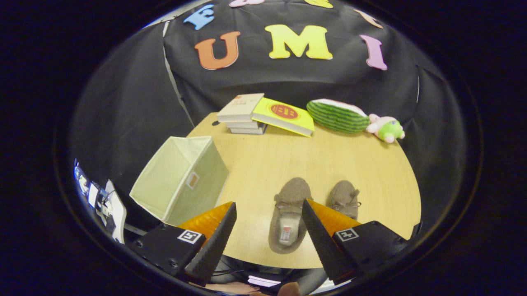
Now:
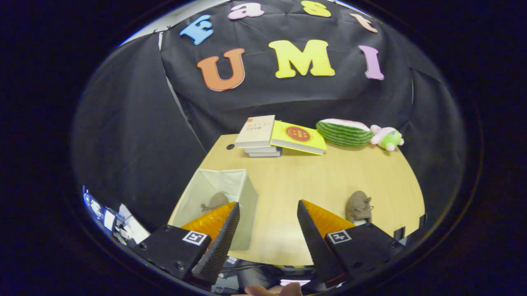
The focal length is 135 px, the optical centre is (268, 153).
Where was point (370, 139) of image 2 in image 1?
[366, 126]
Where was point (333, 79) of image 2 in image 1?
[330, 63]
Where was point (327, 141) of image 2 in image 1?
[316, 122]
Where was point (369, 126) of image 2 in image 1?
[366, 113]
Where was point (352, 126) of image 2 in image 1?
[345, 108]
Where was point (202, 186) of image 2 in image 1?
[173, 154]
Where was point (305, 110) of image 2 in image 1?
[298, 92]
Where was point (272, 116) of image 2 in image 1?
[261, 94]
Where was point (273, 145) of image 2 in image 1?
[255, 120]
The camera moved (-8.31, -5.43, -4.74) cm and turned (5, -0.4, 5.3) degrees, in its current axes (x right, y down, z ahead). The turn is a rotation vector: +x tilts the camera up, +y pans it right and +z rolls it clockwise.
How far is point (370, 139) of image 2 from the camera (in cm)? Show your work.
Same point in image 1: (366, 126)
Lens distortion: too large to triangulate
Estimated depth ~ 51.7 cm
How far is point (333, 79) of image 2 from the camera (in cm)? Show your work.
Same point in image 1: (330, 63)
Lens distortion: too large to triangulate
Estimated depth ~ 58.1 cm
